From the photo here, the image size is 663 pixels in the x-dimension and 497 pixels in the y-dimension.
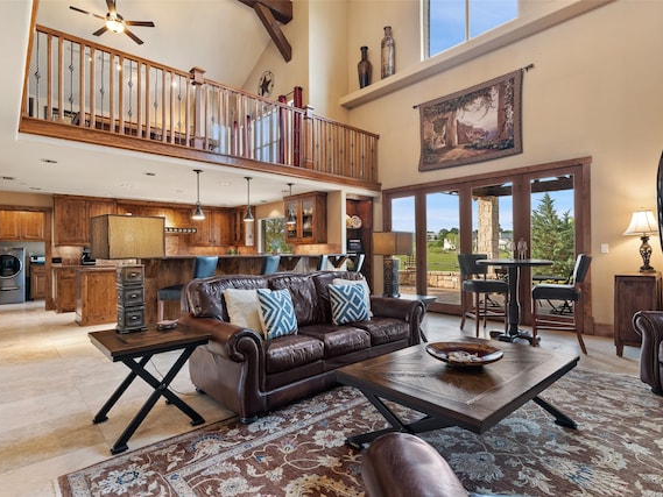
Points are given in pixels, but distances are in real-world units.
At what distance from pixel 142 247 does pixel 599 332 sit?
17.9ft

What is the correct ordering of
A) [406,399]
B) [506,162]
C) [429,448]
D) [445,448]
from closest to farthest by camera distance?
1. [429,448]
2. [406,399]
3. [445,448]
4. [506,162]

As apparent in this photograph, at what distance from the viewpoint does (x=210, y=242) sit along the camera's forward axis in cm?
956

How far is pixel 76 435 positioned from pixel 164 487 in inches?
37.1

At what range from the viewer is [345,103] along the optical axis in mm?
8091

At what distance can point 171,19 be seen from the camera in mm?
7770

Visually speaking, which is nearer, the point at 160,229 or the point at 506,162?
the point at 160,229

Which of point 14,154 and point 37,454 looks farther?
point 14,154

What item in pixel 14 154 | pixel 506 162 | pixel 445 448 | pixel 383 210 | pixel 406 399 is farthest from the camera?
pixel 383 210

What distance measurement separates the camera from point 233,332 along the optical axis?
2.30 meters

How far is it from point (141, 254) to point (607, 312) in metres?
5.49

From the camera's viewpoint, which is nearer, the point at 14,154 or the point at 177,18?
the point at 14,154

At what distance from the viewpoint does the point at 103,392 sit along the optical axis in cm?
296

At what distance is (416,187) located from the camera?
6.89m

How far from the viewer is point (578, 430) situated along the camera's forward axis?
225 centimetres

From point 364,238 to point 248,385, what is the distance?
5.65 m

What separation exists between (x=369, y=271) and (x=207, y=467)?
5842 millimetres

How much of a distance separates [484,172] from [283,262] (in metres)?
3.58

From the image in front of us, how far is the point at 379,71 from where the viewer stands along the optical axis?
7.69 m

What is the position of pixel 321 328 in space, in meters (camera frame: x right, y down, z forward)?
(-0.09, 0.69, 3.11)

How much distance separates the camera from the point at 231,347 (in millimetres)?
2243

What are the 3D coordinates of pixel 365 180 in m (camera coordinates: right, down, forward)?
(0.67, -1.34, 7.24)

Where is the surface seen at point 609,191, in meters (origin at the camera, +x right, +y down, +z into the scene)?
(3.62, -0.74, 4.78)
